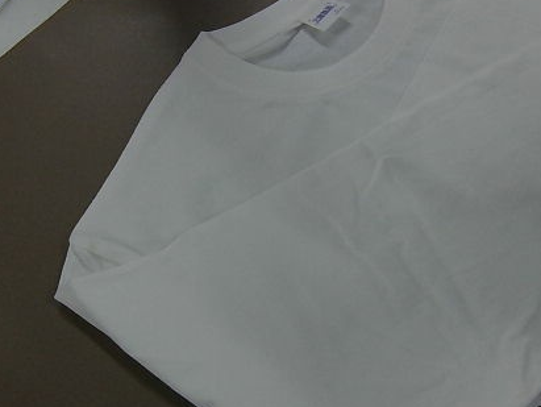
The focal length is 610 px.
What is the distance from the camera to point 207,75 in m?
0.452

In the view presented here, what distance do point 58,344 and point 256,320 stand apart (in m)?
0.124

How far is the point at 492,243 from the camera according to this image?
38.3cm

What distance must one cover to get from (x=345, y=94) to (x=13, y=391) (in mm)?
293

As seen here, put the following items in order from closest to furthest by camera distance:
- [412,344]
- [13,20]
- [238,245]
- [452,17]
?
[412,344] < [238,245] < [452,17] < [13,20]

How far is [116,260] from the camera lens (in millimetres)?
392

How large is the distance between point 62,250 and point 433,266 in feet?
0.782

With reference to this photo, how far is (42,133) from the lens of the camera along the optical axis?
43.9 centimetres

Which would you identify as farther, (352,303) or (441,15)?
(441,15)

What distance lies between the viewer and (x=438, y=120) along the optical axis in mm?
424

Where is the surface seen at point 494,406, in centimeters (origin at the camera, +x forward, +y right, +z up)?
(34.0, 12.5, -11.3)

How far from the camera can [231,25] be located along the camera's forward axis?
470mm

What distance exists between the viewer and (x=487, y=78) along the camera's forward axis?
43.6 centimetres

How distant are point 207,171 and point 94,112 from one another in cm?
9.9

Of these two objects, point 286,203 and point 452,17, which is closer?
point 286,203

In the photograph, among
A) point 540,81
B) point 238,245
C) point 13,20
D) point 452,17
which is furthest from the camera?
point 13,20

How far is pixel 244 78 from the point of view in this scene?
44.9 cm

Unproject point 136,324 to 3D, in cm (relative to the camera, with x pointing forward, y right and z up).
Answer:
(37.3, -8.3, -7.5)

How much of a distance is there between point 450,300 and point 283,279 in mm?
101

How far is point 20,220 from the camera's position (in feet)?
1.343

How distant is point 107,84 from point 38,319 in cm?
17.9

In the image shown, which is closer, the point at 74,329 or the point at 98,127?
the point at 74,329

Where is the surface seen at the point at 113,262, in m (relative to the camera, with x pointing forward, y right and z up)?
(0.391, -0.101, -0.038)
